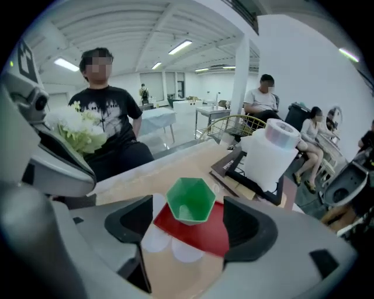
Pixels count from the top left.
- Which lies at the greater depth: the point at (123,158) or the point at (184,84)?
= point at (184,84)
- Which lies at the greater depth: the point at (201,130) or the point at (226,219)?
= point at (201,130)
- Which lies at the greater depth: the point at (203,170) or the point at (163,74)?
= point at (163,74)
